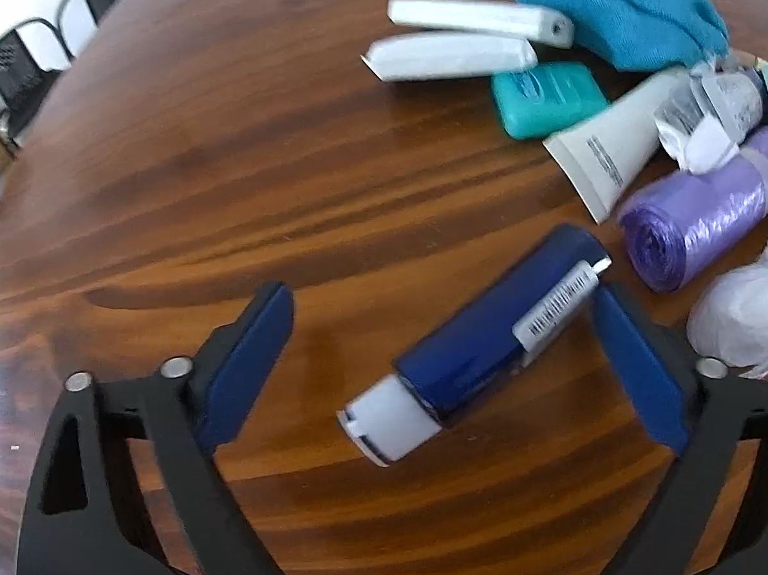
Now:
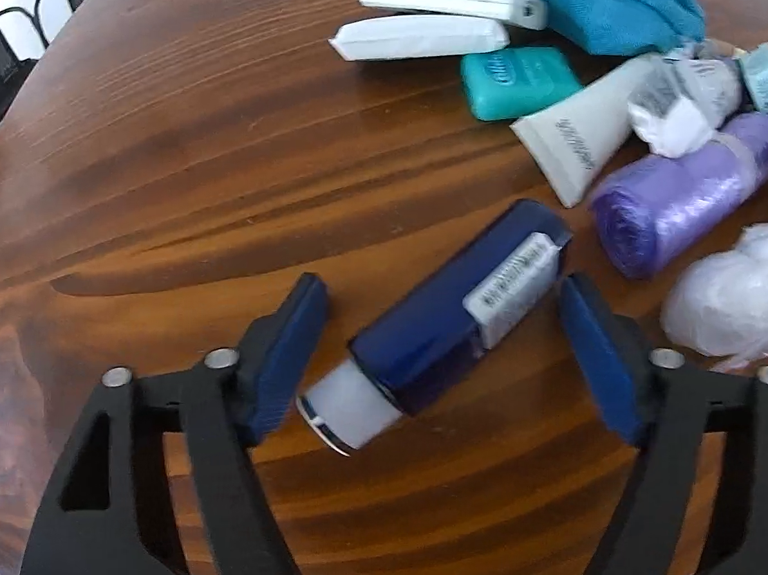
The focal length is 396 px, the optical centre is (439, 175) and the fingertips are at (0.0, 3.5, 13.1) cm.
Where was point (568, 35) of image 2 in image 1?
[595, 50]
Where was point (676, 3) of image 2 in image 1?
[700, 17]
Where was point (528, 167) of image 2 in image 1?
[559, 183]
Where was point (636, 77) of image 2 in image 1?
[663, 92]
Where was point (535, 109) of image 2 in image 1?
[565, 125]
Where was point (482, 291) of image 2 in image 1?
[531, 319]
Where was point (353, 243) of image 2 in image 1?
[390, 259]
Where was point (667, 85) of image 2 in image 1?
[692, 101]
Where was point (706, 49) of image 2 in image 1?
[729, 62]
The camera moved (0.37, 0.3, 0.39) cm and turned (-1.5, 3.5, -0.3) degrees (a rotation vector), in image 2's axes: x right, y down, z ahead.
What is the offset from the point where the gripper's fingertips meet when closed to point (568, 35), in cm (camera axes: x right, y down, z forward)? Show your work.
In image 1: (595, 50)
Lens distortion: too large to triangulate
Depth: about 19.6 cm
Right of the camera: about 6.9 cm
Down from the camera: about -7.6 cm
Offset = (right, down, depth) - fingertips = (6.9, -7.6, 19.6) - (0.0, 3.5, 13.1) = (6.9, -11.1, 6.5) cm
Would the fingertips close on that exact spot? no
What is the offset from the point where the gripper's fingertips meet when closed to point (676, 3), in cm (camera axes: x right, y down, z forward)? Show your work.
In image 1: (700, 17)
Lens distortion: too large to triangulate
Depth: about 16.0 cm
Right of the camera: about 12.0 cm
Down from the camera: about -8.7 cm
Offset = (right, down, depth) - fingertips = (12.0, -8.7, 16.0) - (0.0, 3.5, 13.1) = (12.0, -12.2, 2.9) cm
Would the fingertips close on that exact spot? no
